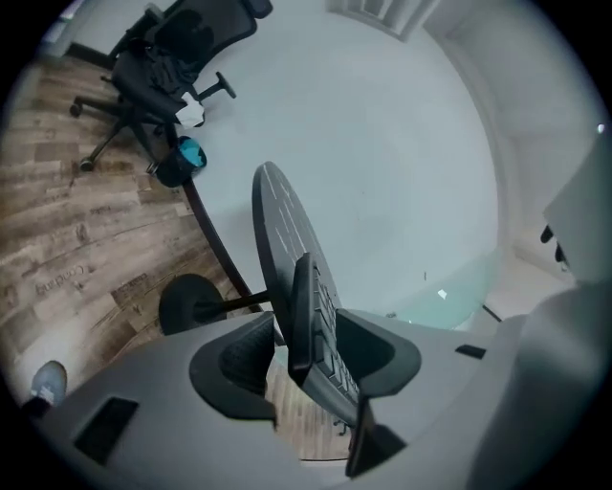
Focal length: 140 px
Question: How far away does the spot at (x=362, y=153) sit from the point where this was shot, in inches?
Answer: Close to 28.7in.

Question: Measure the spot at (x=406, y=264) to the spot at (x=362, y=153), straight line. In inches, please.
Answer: Best guess: 31.9in.

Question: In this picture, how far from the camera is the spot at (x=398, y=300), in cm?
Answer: The depth is 99.4cm.

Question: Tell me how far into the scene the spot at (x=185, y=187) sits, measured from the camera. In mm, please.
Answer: The camera is 799mm from the spot at (x=185, y=187).

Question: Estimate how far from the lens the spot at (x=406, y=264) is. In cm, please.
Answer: Depth: 90.9cm.

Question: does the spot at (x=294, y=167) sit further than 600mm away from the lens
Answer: yes

